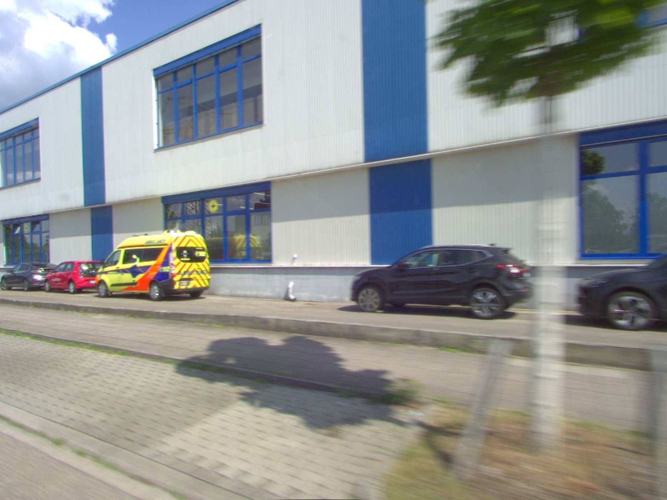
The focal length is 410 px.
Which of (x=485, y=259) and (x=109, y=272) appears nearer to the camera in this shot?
(x=485, y=259)

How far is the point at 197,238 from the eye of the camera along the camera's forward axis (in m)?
15.1

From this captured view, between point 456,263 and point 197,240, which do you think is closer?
point 456,263

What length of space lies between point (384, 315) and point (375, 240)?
3.35 meters

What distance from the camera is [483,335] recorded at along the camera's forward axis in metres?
7.13

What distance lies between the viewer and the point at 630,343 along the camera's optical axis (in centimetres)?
643

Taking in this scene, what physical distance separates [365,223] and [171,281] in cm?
694

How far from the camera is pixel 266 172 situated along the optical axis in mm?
14414

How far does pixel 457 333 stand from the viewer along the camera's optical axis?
285 inches

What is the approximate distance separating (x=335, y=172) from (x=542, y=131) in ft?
36.0

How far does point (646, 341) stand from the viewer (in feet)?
21.6

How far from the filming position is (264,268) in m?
14.9

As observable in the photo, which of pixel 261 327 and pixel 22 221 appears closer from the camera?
pixel 261 327

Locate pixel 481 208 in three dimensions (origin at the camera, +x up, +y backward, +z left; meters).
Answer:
(1.06, -11.11, -3.94)

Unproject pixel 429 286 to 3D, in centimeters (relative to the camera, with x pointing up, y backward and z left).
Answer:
(-80, -945, -218)

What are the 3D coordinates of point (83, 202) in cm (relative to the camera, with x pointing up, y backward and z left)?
(237, -2071, 1295)

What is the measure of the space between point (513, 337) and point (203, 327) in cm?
550

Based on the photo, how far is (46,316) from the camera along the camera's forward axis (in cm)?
946

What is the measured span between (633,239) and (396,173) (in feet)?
19.6

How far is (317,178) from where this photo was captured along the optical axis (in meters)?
13.8

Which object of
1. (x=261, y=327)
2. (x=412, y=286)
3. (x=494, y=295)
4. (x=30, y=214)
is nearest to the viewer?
(x=261, y=327)

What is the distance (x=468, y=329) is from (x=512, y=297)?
157cm

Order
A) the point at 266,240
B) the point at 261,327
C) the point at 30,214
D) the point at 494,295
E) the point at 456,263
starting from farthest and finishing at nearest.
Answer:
the point at 30,214
the point at 266,240
the point at 456,263
the point at 494,295
the point at 261,327
